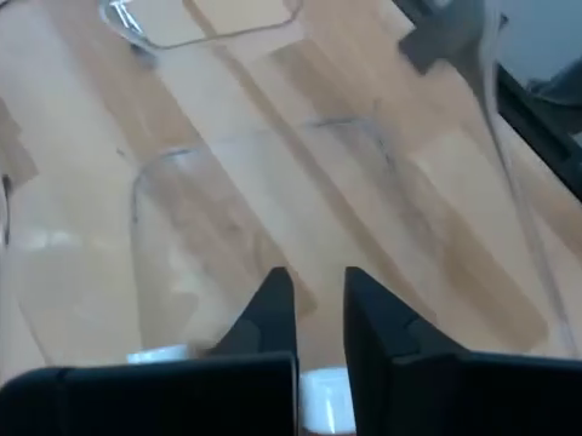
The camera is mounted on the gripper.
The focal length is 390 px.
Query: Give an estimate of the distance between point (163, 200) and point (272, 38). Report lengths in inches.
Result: 4.6 inches
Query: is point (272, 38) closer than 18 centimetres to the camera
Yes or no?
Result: no
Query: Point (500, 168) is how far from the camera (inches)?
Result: 8.2 inches
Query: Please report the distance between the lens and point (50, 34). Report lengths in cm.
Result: 24.2 centimetres
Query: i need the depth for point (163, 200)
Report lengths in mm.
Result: 214 millimetres
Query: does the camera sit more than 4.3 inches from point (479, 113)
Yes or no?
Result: yes
